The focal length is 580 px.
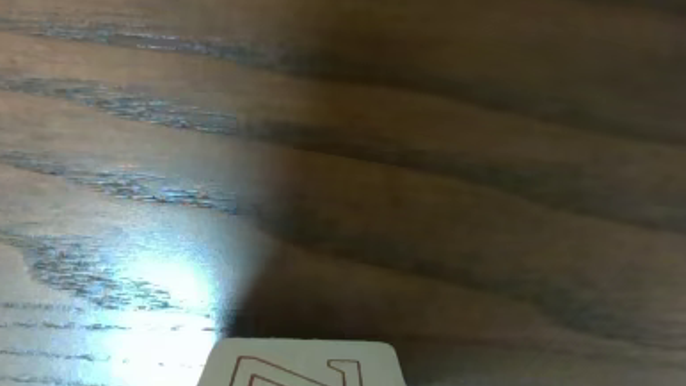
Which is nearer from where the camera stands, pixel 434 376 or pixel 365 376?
pixel 365 376

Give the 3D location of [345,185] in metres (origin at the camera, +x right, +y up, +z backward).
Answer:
(0.000, 0.001, -0.097)

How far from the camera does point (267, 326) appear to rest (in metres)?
0.102

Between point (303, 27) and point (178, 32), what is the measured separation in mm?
20

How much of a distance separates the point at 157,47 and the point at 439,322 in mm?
66

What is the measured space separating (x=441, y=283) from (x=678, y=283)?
3.9 cm

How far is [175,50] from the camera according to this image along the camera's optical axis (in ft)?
0.302

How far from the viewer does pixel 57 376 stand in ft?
0.344

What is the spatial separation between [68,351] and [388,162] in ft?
0.228

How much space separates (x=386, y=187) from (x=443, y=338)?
0.096ft

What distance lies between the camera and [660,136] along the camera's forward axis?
0.095 meters

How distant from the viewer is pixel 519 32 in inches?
3.61

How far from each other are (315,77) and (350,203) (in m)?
0.021

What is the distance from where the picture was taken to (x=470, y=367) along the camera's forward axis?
104 mm

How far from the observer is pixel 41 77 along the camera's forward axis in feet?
0.304

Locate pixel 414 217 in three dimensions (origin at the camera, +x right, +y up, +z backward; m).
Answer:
(0.012, -0.004, -0.098)

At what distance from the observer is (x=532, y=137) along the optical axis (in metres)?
0.095

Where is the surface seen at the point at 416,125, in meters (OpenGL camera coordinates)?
(0.011, 0.011, -0.095)

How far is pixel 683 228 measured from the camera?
3.87 inches
